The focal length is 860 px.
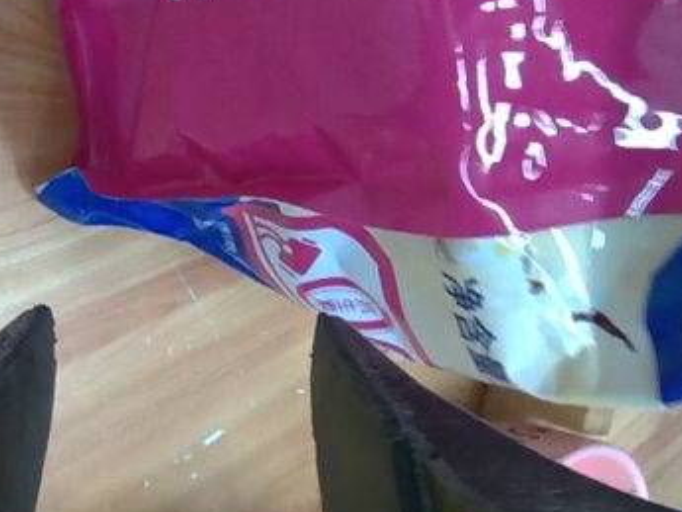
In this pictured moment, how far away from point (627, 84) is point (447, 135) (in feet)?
0.095

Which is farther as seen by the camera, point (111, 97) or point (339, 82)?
point (111, 97)

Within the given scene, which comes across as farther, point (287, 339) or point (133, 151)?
point (287, 339)

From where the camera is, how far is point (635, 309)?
0.525 ft

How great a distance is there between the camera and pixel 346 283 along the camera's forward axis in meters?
0.197

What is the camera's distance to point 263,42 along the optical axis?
166 millimetres

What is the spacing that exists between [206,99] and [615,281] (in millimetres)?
87

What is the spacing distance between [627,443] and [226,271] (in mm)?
296

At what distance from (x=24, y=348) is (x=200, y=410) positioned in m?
0.159

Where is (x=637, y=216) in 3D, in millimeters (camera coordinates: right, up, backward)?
(49, 7, -155)

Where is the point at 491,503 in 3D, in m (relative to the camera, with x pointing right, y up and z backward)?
(0.012, -0.021, -0.077)

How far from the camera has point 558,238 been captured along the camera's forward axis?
6.23 inches

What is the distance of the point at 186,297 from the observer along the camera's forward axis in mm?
259

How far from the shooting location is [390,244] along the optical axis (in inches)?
6.90

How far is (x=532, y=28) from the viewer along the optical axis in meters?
0.145

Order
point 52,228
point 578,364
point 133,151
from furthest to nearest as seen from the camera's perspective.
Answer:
point 52,228 > point 133,151 > point 578,364

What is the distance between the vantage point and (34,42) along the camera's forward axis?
20.9cm

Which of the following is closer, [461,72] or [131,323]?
[461,72]

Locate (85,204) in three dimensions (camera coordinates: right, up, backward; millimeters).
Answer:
(-66, 13, -215)

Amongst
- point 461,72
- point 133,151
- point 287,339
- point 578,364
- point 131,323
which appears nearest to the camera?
point 461,72

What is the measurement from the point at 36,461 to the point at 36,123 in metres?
0.117

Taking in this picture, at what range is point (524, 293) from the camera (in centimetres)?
16.4

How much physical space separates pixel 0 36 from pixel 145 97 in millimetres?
44
